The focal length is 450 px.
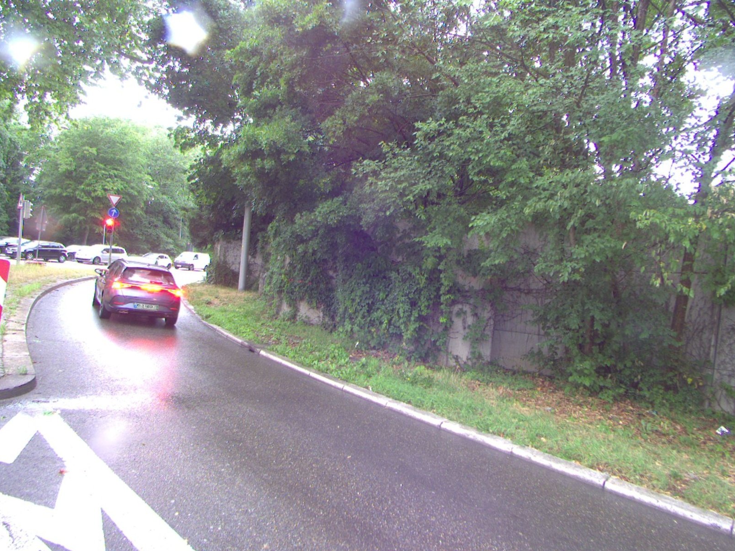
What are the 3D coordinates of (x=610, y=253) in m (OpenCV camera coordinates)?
(3.36, -0.29, 6.28)

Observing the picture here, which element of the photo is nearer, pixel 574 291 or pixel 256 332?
pixel 574 291

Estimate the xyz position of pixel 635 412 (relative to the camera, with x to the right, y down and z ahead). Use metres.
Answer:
(4.06, 2.00, 6.82)

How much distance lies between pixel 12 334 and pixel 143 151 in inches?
2220

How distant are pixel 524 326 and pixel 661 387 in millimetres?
3120

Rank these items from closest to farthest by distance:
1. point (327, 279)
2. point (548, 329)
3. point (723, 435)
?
1. point (723, 435)
2. point (548, 329)
3. point (327, 279)

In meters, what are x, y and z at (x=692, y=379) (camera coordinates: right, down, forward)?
(5.26, 1.62, 7.28)

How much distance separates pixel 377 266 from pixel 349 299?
1013 millimetres

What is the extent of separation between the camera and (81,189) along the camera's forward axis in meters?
52.2

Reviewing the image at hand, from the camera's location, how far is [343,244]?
381 inches

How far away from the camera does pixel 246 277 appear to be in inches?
879

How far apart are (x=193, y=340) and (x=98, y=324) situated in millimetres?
2088

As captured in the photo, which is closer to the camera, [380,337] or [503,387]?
[503,387]

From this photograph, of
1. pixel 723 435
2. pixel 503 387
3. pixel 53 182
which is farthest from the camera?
pixel 53 182

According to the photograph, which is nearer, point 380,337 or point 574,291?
point 574,291

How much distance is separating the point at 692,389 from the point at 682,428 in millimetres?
1590

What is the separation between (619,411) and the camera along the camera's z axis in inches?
266

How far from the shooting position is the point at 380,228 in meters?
8.66

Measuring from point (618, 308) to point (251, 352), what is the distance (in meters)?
7.20

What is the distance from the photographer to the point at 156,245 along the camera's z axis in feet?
219

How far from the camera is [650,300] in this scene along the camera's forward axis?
7.17m

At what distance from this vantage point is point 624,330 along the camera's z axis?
24.6ft

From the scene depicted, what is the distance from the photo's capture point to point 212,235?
25.7 meters
